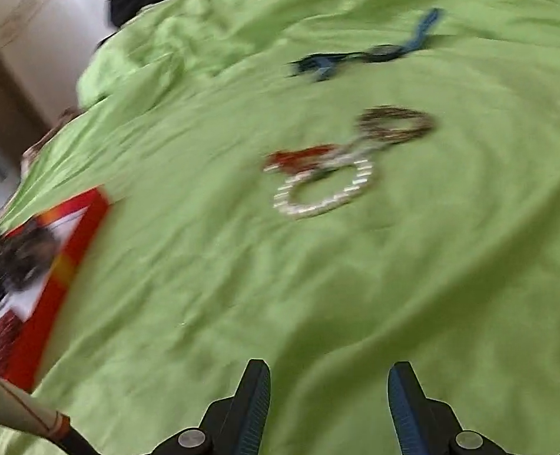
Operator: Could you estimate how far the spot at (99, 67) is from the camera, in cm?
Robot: Approximately 72.6 centimetres.
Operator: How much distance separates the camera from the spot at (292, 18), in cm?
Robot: 51.3 centimetres or so.
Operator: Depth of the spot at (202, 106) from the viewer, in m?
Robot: 0.507 metres.
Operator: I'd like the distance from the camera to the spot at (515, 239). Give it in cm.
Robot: That's 17.1 centimetres.
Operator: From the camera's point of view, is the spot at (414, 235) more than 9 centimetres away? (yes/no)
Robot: Yes.
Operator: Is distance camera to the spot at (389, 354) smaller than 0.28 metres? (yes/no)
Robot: Yes.
